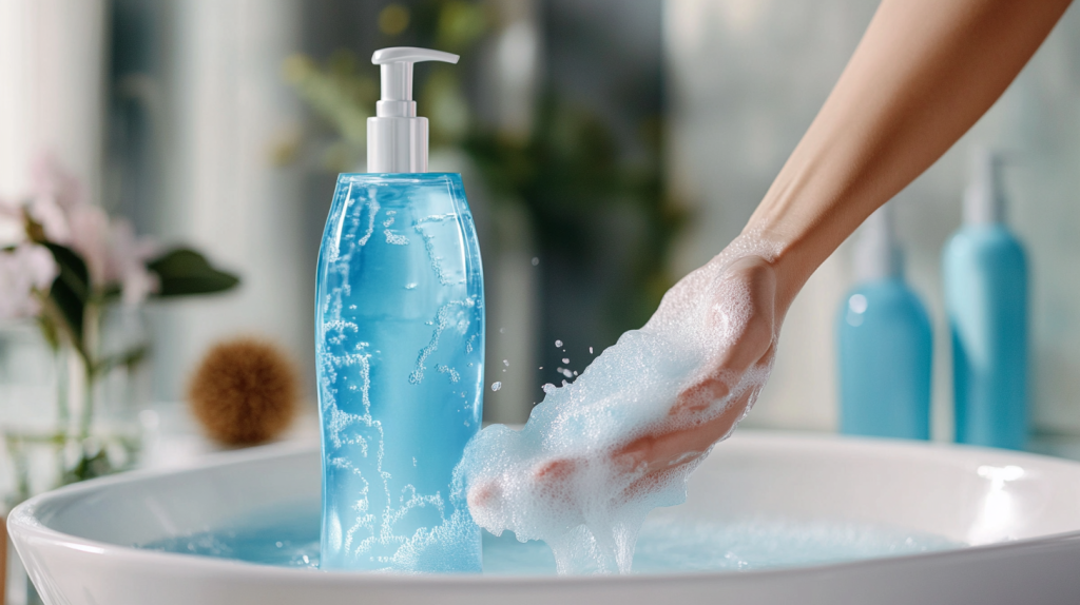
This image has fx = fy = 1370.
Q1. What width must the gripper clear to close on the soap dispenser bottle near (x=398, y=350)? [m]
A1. It's about 0.062 m across.

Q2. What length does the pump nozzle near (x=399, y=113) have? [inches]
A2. Approximately 1.9 in.

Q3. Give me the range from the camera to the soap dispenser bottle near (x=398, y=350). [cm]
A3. 51.1 cm or so.

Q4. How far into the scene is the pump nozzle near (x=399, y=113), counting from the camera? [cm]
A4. The camera is 52.2 cm from the pump nozzle near (x=399, y=113).

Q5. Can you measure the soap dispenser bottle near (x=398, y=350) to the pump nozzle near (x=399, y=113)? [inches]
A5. Straight line: 3.6 in.

